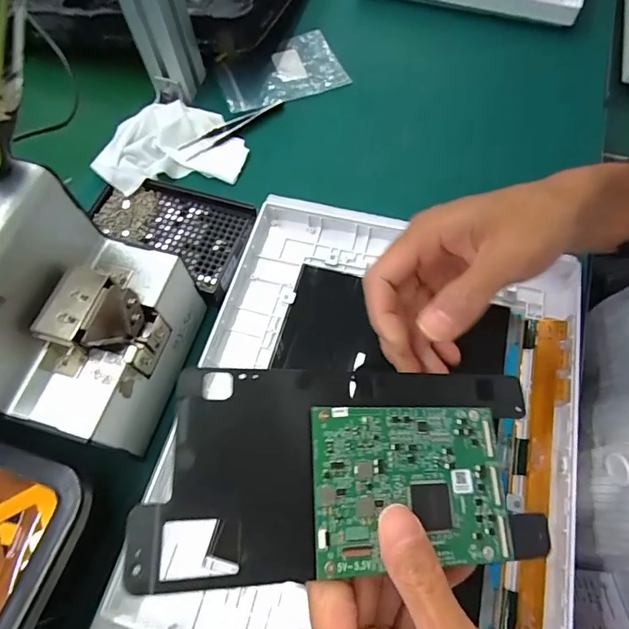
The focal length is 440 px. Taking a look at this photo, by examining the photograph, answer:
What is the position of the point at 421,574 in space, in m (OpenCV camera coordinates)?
(0.042, 0.103, 0.176)

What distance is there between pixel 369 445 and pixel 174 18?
1.339 feet

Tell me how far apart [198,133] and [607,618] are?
49.7 cm

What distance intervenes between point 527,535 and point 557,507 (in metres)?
0.072

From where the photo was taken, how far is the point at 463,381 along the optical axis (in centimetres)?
23.6

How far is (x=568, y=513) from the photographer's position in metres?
0.265

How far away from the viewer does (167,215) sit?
385 mm

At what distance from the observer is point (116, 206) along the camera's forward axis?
38.6 cm

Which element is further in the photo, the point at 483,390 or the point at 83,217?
the point at 83,217

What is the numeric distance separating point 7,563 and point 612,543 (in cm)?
37.6

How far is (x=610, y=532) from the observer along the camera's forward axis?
0.273 metres

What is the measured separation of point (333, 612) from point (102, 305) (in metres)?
0.196

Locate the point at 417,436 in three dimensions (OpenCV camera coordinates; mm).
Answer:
(49, 58, 213)

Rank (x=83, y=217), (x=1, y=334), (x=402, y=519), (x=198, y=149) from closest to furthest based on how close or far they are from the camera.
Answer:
(x=402, y=519) < (x=1, y=334) < (x=83, y=217) < (x=198, y=149)

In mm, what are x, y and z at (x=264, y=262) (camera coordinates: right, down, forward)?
(-41, -43, 365)

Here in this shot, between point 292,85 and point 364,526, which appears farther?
point 292,85

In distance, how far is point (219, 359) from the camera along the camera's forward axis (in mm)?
327

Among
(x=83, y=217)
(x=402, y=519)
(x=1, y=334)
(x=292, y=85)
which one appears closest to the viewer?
(x=402, y=519)

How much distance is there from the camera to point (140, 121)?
1.433ft

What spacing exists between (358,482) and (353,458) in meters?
0.010

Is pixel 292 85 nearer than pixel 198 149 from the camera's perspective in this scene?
No

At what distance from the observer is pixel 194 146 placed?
0.427m

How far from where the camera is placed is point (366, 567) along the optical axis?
0.188 m
